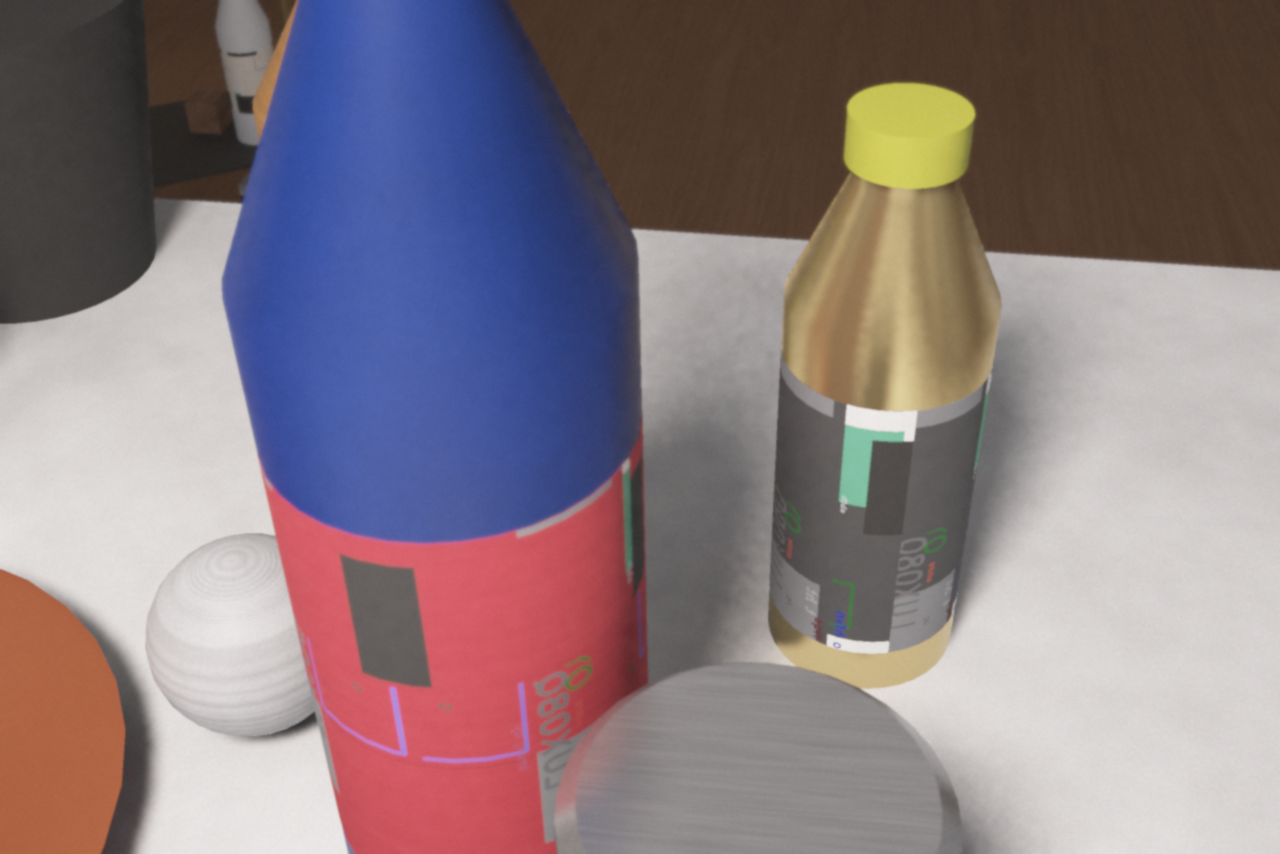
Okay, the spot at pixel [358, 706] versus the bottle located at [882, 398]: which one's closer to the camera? That would be the spot at pixel [358, 706].
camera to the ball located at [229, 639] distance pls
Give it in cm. I'd say 38.6 cm.
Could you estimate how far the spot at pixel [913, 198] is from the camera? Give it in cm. 34.9 cm, roughly.
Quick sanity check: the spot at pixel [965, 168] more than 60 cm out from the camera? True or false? False
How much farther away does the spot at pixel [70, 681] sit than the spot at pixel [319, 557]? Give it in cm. Close to 14.3 cm.
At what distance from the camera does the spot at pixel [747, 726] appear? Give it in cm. That's 27.8 cm.
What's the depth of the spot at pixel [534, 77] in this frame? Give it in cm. 24.2 cm, roughly.
